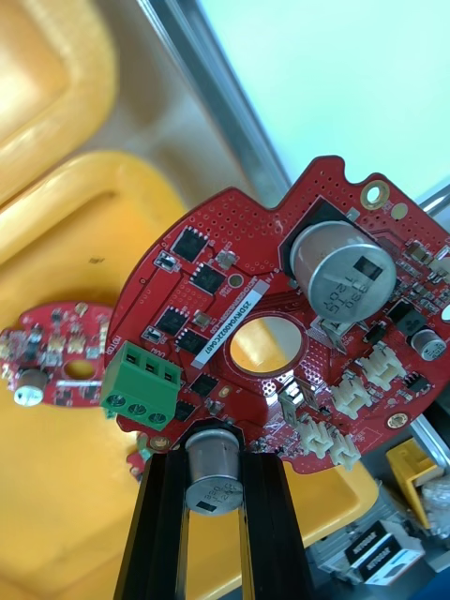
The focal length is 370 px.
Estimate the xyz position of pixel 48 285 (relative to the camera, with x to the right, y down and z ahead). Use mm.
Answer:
(-97, -3, 213)

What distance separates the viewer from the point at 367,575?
5.390ft

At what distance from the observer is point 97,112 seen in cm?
12.2

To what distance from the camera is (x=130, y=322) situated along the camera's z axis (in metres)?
0.096

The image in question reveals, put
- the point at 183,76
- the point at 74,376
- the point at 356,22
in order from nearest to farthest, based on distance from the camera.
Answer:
1. the point at 183,76
2. the point at 356,22
3. the point at 74,376

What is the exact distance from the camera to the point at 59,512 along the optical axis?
0.298 metres

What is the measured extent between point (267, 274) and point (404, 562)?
2145 millimetres

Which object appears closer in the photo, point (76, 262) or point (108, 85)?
point (108, 85)

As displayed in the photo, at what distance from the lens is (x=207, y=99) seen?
0.556ft

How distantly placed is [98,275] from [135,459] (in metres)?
0.154

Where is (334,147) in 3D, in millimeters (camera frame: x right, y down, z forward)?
(68, -82, 210)

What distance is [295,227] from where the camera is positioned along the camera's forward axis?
9.1 centimetres

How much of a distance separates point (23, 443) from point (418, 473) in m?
1.881

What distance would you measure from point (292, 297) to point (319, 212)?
0.023m

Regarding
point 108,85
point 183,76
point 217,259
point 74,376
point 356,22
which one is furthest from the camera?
point 74,376

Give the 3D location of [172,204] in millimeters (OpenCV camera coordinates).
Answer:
(-17, -33, 141)

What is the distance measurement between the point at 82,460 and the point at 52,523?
78 mm

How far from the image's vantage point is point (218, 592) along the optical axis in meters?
0.281

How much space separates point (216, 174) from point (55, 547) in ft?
1.117

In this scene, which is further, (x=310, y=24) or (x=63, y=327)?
(x=63, y=327)

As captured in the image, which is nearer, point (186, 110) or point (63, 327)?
point (186, 110)

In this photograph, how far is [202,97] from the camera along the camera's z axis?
170mm

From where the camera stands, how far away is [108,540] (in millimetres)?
328
